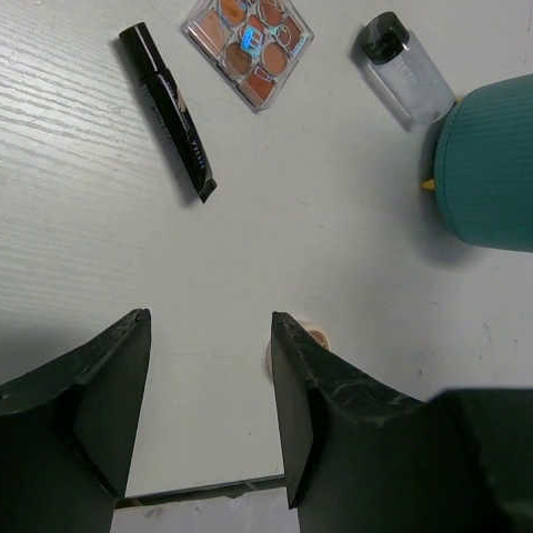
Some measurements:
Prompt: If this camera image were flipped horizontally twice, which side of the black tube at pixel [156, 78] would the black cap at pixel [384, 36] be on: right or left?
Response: Right

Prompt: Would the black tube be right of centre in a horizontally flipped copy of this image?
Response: Yes

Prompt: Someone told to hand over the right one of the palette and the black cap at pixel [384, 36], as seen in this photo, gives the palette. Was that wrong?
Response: Yes

